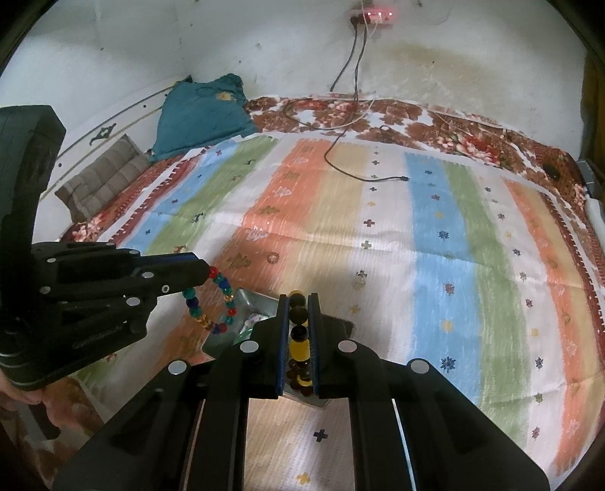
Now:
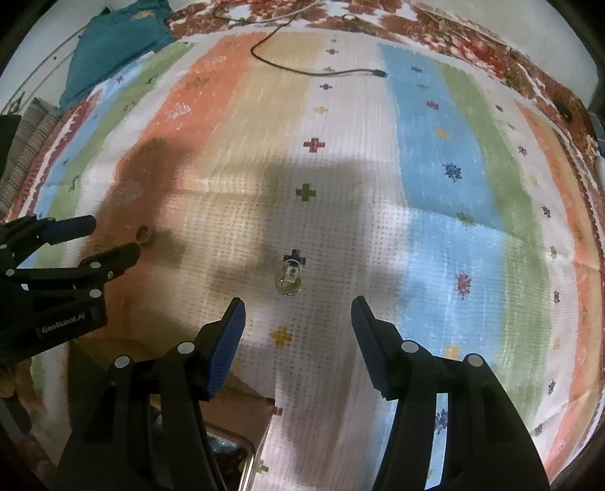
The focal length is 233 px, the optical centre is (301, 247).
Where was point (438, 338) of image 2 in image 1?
[437, 315]
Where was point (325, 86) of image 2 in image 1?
[373, 188]
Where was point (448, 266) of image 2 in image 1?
[438, 279]
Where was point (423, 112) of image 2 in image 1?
[429, 203]
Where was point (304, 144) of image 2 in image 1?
[364, 222]
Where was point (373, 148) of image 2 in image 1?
[399, 225]
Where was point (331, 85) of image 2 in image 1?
[376, 188]
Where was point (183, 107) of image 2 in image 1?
[285, 190]
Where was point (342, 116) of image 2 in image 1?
[382, 208]
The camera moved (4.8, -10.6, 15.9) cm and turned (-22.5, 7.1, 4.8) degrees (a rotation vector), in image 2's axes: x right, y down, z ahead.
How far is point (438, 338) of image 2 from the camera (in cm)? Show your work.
Same point in image 1: (437, 315)
Lens distortion: too large to triangulate
Estimated depth ≈ 14.4 cm
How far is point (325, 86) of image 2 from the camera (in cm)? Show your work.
Same point in image 1: (373, 188)
Lens distortion: too large to triangulate
Estimated depth ≈ 23.6 cm
